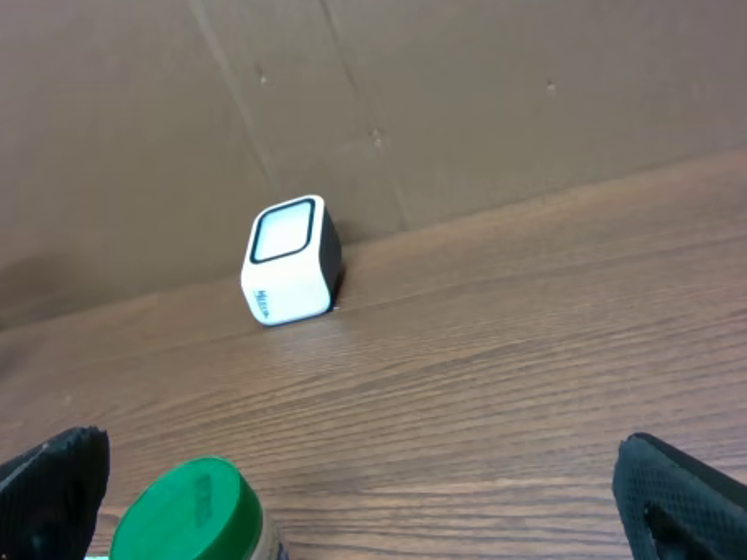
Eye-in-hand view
Measured across, the scanner comes to 10.8 centimeters.
Ranking the jar and the scanner by depth, the farther comes out as the scanner.
